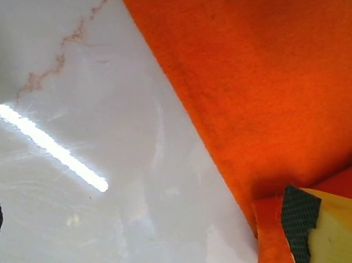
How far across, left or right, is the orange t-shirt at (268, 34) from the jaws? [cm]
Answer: 5.0 cm to the right, approximately.
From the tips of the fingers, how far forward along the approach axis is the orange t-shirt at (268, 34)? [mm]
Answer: Something like 55 mm.
